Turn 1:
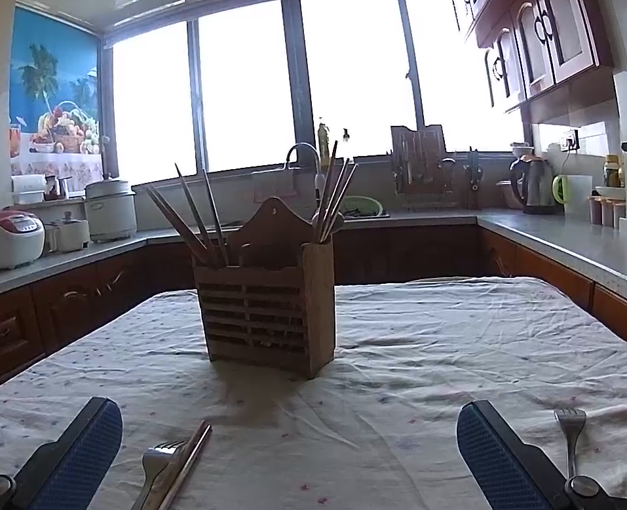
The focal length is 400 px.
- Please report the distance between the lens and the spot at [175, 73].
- 2.4 metres
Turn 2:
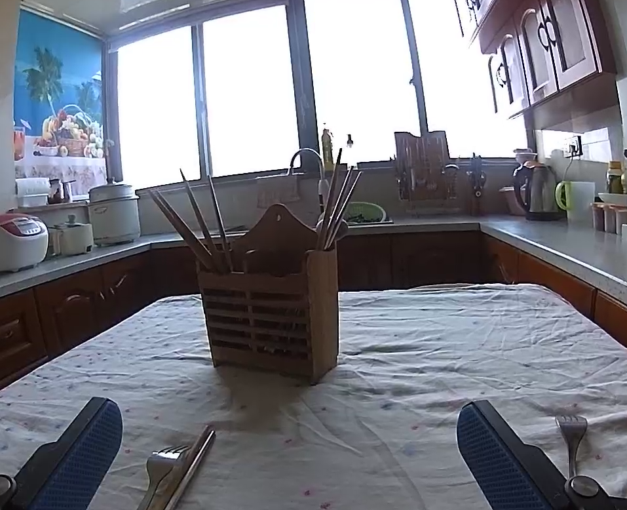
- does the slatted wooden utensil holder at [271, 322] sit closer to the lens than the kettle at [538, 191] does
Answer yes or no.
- yes
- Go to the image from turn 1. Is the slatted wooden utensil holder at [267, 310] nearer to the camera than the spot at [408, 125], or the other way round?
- the slatted wooden utensil holder at [267, 310]
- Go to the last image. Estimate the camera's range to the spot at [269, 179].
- 2.2 metres
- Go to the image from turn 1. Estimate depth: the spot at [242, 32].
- 2.3 metres
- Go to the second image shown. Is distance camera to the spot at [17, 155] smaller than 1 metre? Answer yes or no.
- no
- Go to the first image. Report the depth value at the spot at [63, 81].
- 2.0 metres
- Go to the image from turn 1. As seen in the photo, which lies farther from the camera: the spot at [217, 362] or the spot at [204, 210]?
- the spot at [204, 210]
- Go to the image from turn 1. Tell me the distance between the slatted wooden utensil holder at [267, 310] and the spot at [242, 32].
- 2.4 metres
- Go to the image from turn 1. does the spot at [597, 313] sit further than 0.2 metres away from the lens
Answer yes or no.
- yes
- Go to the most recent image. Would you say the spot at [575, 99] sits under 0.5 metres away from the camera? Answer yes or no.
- no
